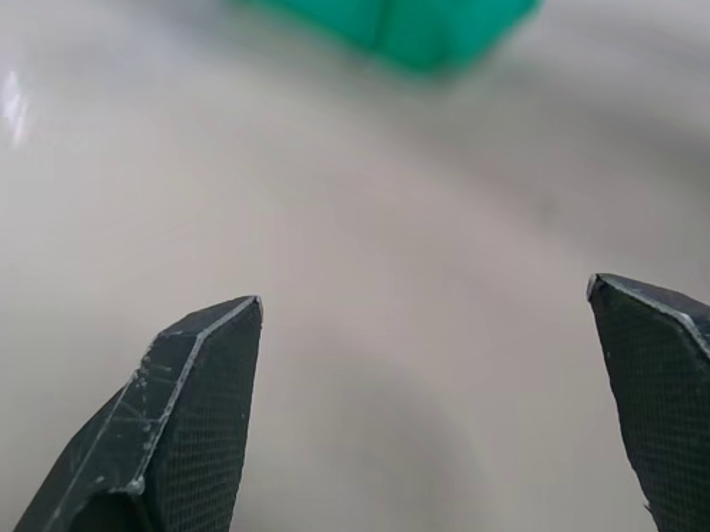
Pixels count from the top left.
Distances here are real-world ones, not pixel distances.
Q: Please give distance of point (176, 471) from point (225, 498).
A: 0.018 m
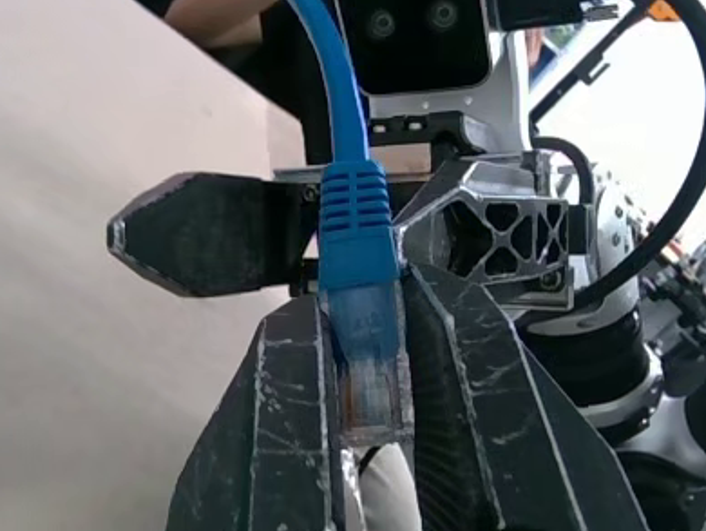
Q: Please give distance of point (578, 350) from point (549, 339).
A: 0.013 m
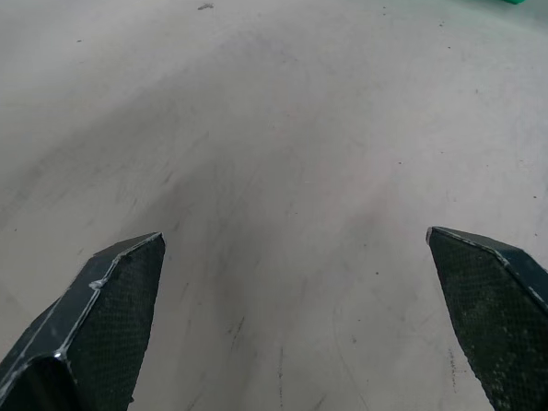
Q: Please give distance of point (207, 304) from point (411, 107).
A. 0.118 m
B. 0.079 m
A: A
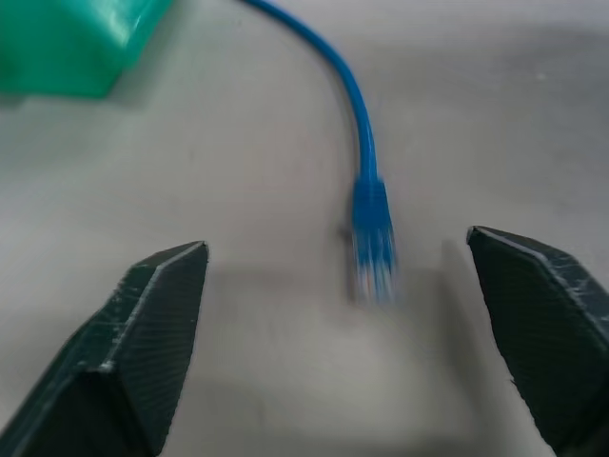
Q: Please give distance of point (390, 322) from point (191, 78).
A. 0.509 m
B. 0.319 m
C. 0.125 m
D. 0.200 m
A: C
